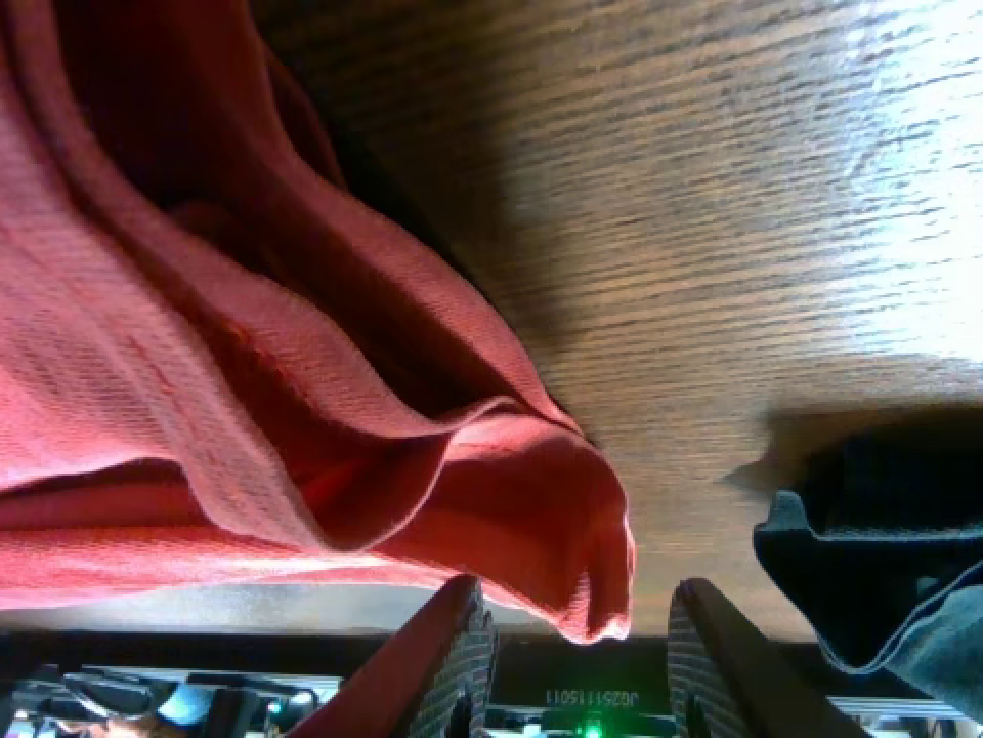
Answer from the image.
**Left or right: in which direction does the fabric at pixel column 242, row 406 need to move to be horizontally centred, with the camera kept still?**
right

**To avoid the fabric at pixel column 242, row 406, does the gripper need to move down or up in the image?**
down

